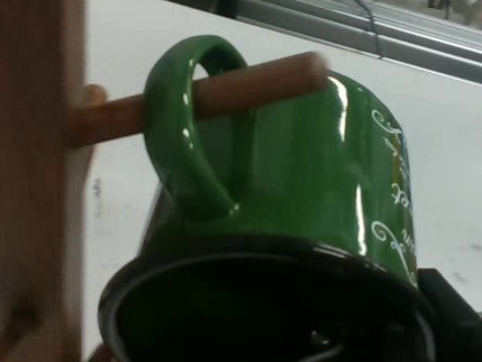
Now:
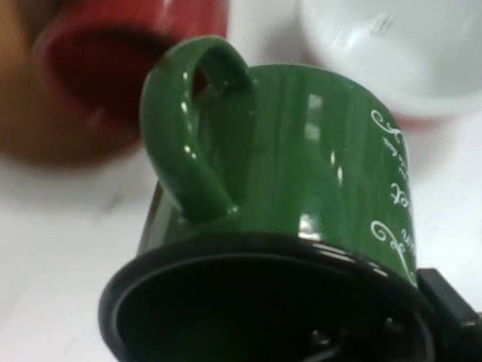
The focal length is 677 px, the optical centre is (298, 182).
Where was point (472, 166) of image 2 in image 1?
out of view
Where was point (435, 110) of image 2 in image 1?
out of view
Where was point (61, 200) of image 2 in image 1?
out of view
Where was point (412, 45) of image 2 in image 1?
out of view
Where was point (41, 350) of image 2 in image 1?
out of view
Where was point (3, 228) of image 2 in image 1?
out of view
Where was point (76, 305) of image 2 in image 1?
out of view
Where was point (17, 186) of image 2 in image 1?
out of view
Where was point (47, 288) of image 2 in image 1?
out of view
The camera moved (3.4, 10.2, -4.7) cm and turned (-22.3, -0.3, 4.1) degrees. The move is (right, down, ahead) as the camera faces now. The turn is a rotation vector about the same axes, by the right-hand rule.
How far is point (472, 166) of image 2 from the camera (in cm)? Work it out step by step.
In image 1: out of view, so can't triangulate
Estimated depth ≈ 48.1 cm
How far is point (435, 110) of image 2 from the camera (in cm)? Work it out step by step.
In image 1: out of view, so can't triangulate
Estimated depth ≈ 42.2 cm
